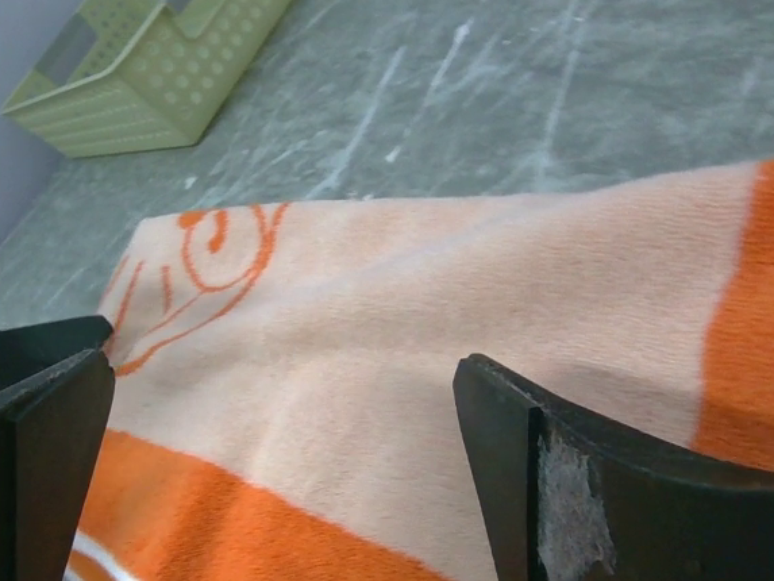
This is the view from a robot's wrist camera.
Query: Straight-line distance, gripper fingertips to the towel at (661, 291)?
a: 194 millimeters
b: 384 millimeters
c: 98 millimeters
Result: c: 98 millimeters
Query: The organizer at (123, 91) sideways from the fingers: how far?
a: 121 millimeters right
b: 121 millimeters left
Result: b: 121 millimeters left
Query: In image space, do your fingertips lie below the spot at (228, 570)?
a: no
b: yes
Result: a: no
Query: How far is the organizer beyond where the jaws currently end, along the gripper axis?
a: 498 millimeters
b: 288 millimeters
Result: b: 288 millimeters
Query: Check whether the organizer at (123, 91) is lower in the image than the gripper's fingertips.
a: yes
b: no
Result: b: no
